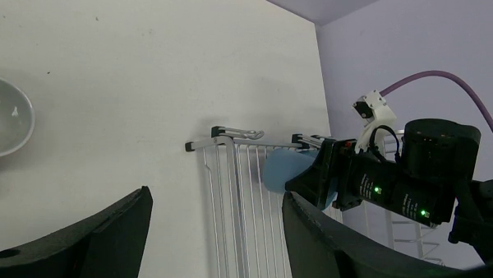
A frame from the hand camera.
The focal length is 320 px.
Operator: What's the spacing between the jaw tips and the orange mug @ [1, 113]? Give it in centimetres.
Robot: approx. 27cm
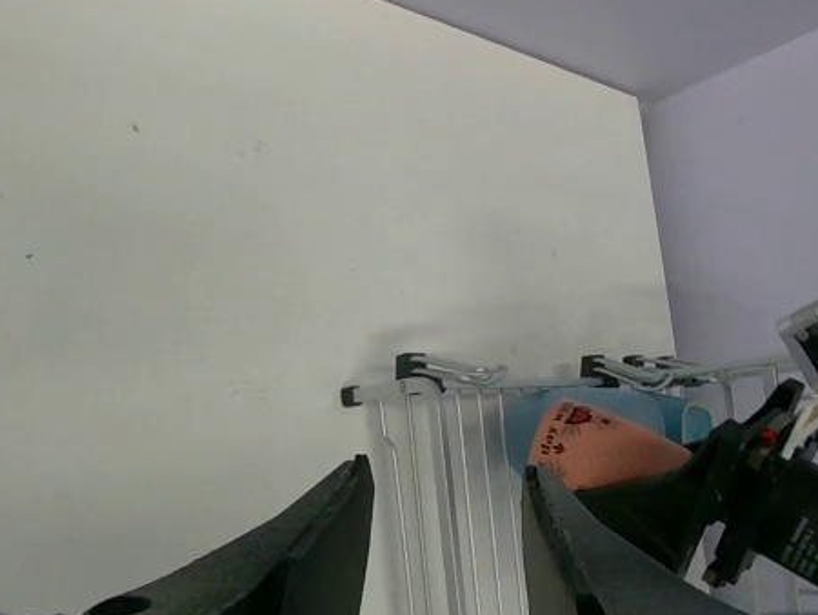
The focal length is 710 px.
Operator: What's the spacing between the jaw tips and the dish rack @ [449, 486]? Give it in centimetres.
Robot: approx. 41cm
